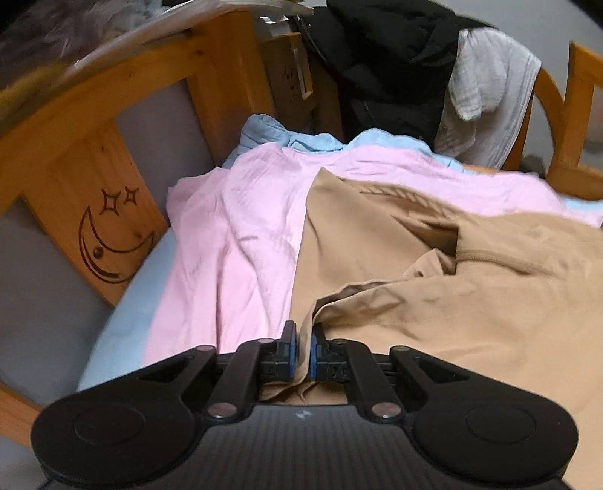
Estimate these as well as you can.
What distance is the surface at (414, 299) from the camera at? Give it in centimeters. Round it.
17 cm, roughly.

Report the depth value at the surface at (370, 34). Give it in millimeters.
473 mm from the camera.

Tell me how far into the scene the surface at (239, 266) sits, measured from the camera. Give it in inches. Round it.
Approximately 10 in.

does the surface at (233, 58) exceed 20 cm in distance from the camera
Yes.

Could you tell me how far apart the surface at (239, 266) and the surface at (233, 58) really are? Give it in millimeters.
Around 322 mm.

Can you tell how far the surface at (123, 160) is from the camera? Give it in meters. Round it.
Looks like 0.25 m.

